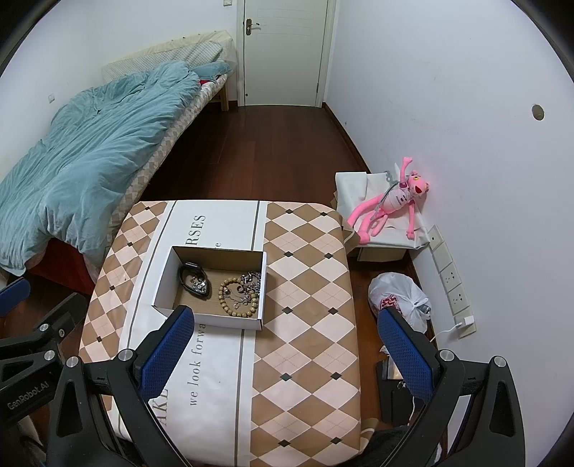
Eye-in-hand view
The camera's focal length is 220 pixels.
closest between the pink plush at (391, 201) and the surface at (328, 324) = the surface at (328, 324)
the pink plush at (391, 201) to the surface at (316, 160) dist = 78.3 cm
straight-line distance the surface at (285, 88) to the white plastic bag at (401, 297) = 227.3 cm
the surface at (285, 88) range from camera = 194.2 cm
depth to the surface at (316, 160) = 146.6 cm
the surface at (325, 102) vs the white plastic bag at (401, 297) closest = the white plastic bag at (401, 297)
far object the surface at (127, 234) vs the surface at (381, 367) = the surface at (381, 367)
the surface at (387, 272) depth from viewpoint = 93.0 cm
